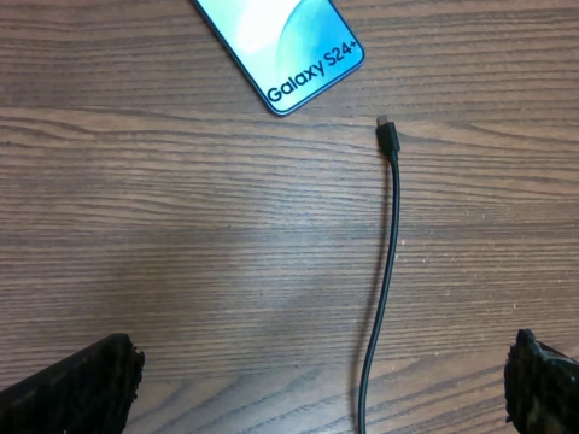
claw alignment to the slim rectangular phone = Left: 2.5 centimetres, up: 6.5 centimetres
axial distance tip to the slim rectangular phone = 20.4 centimetres
